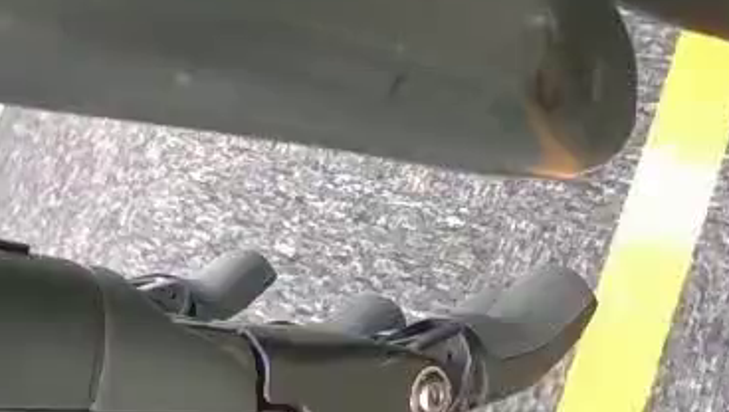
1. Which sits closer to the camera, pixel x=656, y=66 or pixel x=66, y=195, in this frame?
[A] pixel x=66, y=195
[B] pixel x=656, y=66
[B] pixel x=656, y=66
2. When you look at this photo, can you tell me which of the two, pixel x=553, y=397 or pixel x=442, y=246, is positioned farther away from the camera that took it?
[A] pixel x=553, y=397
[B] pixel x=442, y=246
[B] pixel x=442, y=246
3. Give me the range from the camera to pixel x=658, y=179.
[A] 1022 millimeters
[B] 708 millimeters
[B] 708 millimeters
